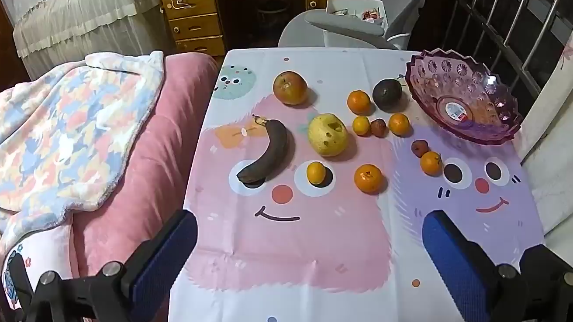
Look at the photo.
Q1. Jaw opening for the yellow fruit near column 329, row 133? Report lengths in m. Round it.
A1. 0.07m

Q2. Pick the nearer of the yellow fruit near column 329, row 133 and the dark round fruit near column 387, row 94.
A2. The yellow fruit

